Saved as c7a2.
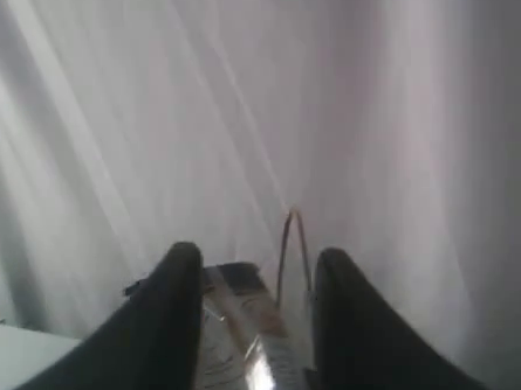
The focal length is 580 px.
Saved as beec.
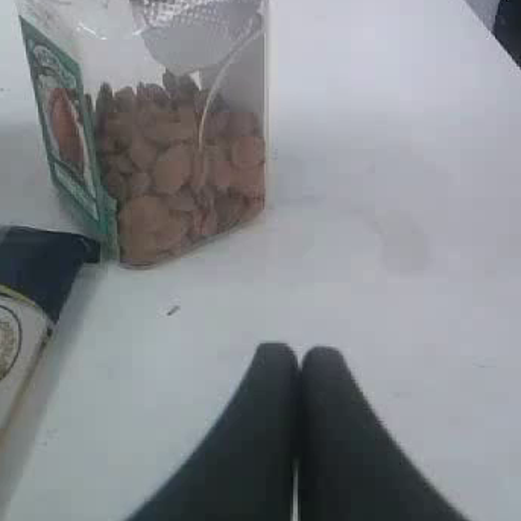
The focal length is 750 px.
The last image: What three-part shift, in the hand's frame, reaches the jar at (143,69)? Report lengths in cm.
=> left 6.2, up 1.5, forward 20.7
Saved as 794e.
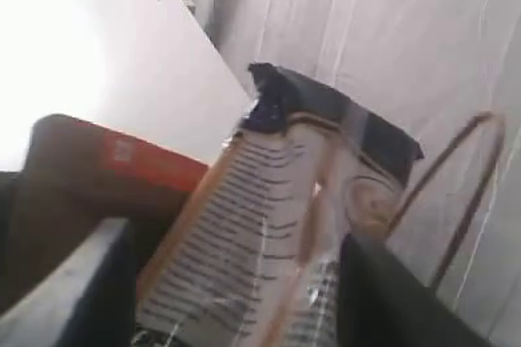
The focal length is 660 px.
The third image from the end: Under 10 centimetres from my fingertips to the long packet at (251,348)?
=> no
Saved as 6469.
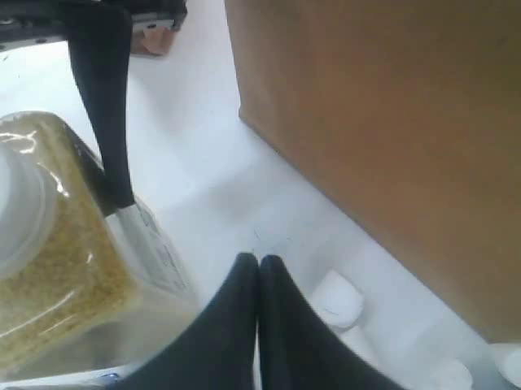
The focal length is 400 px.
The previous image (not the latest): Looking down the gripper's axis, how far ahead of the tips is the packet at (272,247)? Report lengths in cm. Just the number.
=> 10.2
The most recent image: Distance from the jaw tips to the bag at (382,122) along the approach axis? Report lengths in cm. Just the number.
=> 4.4
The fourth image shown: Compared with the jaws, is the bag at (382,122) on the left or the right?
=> right
